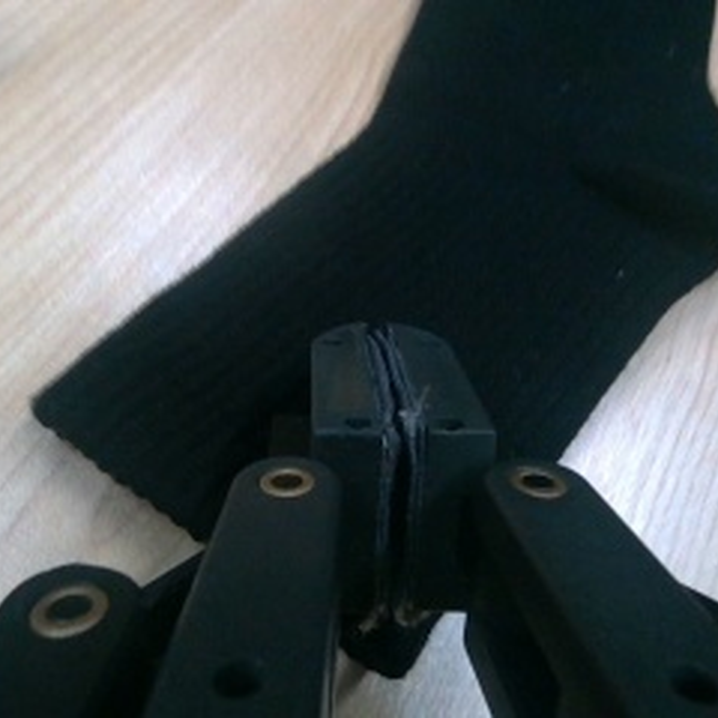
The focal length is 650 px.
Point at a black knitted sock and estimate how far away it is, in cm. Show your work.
Pixel: (522, 210)
Edge pixels: (327, 164), (582, 416)
Size in pixels = √((582 - 327)² + (416 - 164)²) = 359 px
Actual size ≈ 7.4 cm
Distance from the camera = focal length · actual size / size in pixels = 650 · 7.4 / 359 = 13.4 cm
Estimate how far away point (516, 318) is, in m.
0.13
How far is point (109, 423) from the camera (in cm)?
10.8
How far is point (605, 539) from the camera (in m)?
0.06
